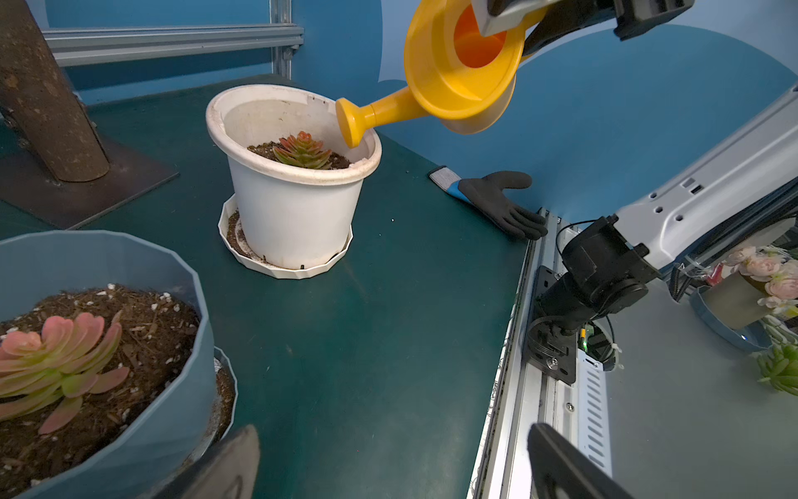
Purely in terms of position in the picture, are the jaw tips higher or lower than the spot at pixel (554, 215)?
lower
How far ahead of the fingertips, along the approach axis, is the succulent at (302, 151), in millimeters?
248mm
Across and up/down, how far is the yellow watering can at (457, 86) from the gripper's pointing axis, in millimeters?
right: 51mm; up: 110mm
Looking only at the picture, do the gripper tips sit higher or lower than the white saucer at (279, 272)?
lower
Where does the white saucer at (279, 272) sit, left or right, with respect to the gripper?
left
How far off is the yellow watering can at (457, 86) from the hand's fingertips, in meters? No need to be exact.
0.23m
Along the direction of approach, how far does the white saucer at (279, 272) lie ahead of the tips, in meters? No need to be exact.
0.22m
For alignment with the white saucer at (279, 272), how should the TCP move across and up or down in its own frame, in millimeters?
left: 131mm; down: 59mm
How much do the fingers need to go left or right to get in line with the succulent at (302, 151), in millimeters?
left: 94mm
